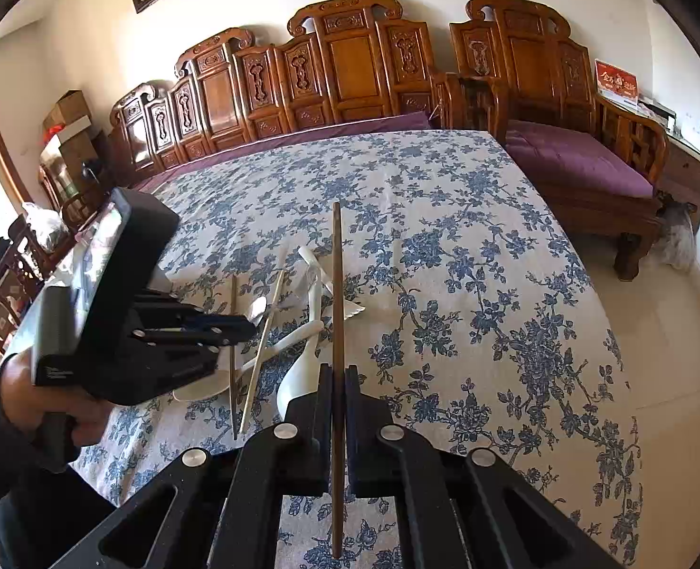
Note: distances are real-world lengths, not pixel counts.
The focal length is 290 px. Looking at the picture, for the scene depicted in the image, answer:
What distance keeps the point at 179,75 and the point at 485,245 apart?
1.784m

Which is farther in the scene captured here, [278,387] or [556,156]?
[556,156]

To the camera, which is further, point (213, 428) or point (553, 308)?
point (553, 308)

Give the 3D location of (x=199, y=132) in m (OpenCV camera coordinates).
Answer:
(-0.824, -0.866, 1.315)

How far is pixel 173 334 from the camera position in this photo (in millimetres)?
164

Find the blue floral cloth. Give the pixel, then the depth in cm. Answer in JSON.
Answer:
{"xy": [458, 247], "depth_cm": 31.6}

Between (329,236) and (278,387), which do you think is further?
(329,236)

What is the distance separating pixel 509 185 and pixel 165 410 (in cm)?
55.0

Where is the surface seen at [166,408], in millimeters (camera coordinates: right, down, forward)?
(-182, 121, 230)

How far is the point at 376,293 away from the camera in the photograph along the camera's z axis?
28.9cm

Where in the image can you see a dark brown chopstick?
[336,286]

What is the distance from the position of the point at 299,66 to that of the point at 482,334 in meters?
1.393

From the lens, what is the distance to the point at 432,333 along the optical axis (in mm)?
246

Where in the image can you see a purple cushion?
[577,162]

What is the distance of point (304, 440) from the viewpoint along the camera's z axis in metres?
0.075

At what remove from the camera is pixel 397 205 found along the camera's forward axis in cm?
39.7

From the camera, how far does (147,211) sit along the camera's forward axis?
0.110 meters

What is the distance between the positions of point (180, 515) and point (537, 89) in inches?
60.40

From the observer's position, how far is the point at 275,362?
0.827 feet

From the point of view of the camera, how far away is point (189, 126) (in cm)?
130.1
